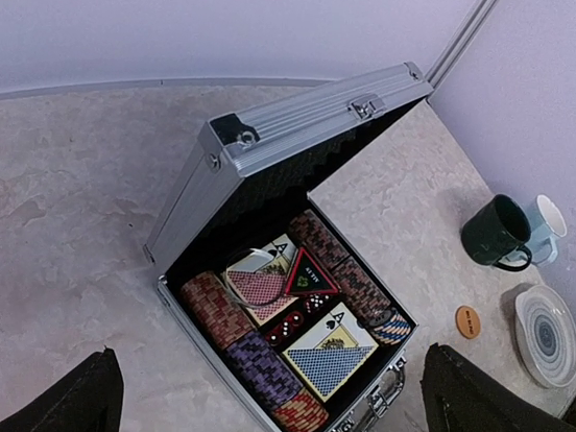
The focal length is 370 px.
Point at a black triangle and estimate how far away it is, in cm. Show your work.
Location: (308, 274)
Edge pixels: (291, 269), (331, 279)
Span in pixels = sqrt((331 - 291)**2 + (279 - 269)**2) = 41 px
Real span ~ 4.4 cm
Depth = focal length * real span / span in pixels = 370 * 4.4 / 41 = 39.7 cm
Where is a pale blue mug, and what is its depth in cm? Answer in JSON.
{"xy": [547, 229], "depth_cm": 45.6}
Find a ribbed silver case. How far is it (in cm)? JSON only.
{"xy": [286, 139], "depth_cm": 17.4}
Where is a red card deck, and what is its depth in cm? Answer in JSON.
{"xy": [260, 285], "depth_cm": 35.2}
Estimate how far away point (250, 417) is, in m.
0.297
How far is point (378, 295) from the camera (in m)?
0.369
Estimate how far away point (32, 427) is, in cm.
5.3
